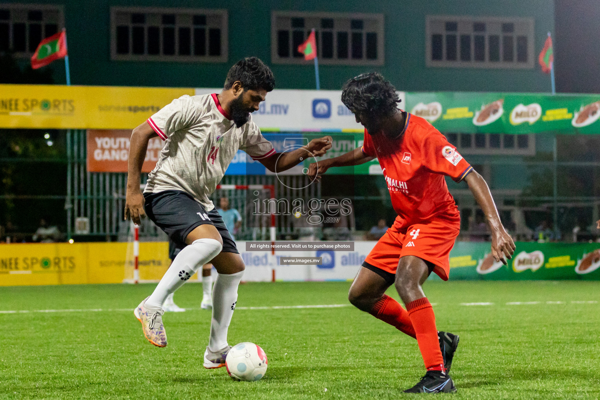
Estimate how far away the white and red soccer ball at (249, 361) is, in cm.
469.1
